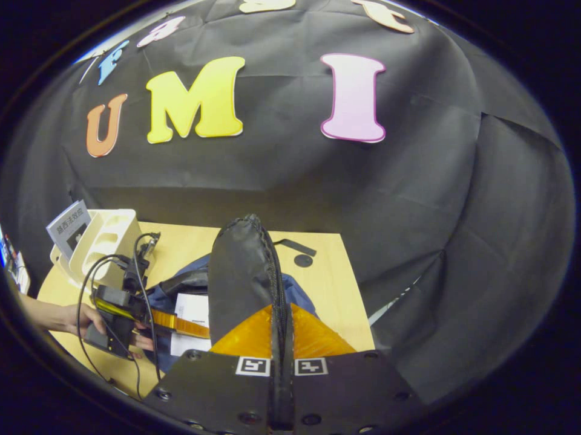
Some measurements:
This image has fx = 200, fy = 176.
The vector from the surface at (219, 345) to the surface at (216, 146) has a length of 23.1 in.
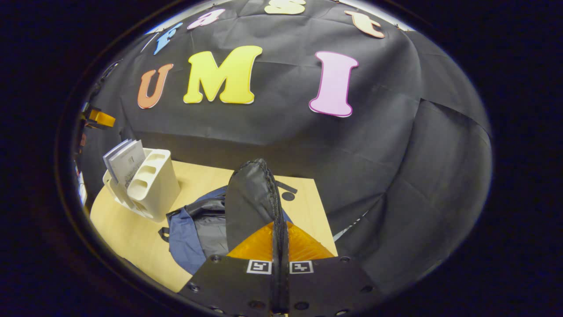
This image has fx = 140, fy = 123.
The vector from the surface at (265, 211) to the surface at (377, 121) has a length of 24.1 in.
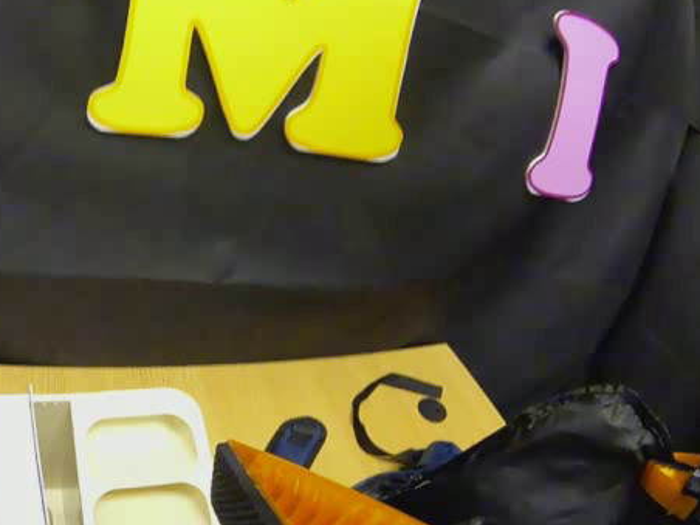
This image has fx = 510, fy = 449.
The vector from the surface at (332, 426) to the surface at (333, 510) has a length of 21.1 in.
